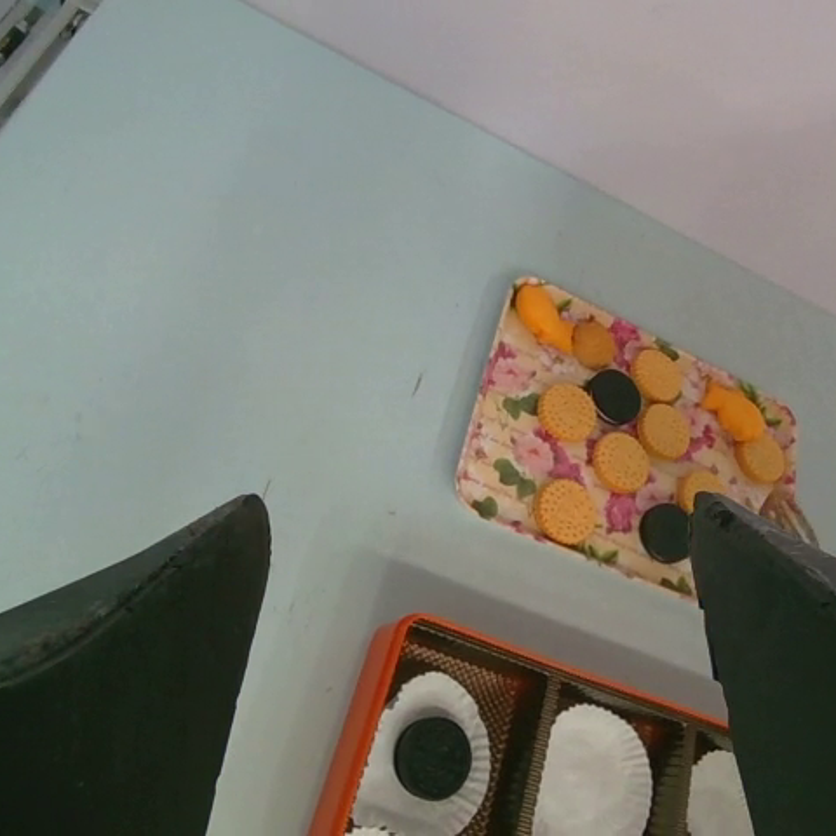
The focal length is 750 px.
If the cookies slides left in the image, does the sideways gap between it and the white paper liner get smaller? -> Yes
With only rightward moves allowed in the camera's view, which of the white paper liner or the cookies should be moved to close the gap between them? -> The white paper liner
